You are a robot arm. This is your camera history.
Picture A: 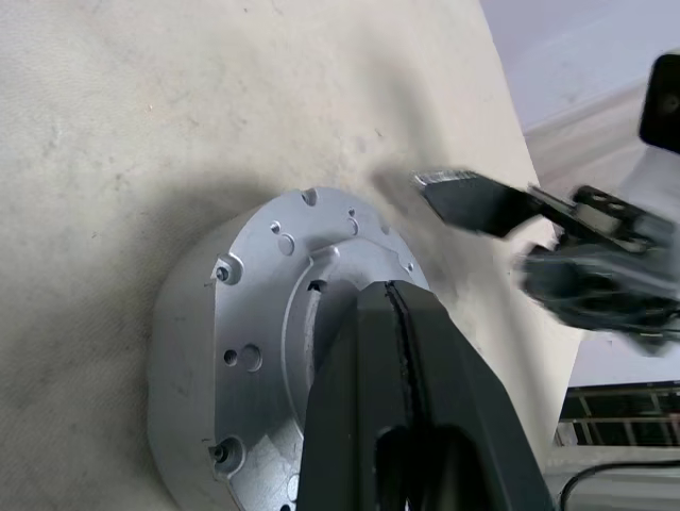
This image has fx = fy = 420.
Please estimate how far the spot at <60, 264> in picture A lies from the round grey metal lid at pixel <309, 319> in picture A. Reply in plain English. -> The spot at <60, 264> in picture A and the round grey metal lid at pixel <309, 319> in picture A sit about 0.057m from each other.
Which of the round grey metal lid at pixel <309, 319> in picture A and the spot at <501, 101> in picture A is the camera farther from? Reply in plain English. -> Comparing how far the round grey metal lid at pixel <309, 319> in picture A and the spot at <501, 101> in picture A are from the camera, the farther is the spot at <501, 101> in picture A.
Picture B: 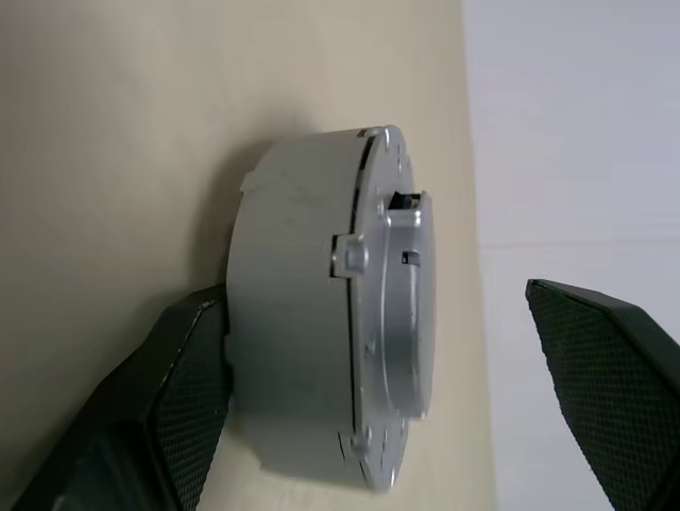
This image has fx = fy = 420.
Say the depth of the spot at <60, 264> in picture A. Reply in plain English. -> The camera depth at the spot at <60, 264> in picture A is 0.093m.
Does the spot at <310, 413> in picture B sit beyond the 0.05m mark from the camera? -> Yes.
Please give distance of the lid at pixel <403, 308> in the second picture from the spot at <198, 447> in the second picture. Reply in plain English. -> A straight line from the lid at pixel <403, 308> in the second picture to the spot at <198, 447> in the second picture would be 0.046m long.
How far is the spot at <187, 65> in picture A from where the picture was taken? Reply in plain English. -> The spot at <187, 65> in picture A sits 0.136m from the camera.
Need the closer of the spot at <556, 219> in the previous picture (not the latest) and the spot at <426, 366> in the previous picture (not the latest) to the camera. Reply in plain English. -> Of the spot at <556, 219> in the previous picture (not the latest) and the spot at <426, 366> in the previous picture (not the latest), nearest the camera position is the spot at <426, 366> in the previous picture (not the latest).
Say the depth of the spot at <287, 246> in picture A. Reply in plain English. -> The range from the camera to the spot at <287, 246> in picture A is 0.103m.
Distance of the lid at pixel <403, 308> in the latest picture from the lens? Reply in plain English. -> The camera is separated from the lid at pixel <403, 308> in the latest picture by 0.088m.
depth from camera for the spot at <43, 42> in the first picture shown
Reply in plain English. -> The camera depth at the spot at <43, 42> in the first picture shown is 0.102m.
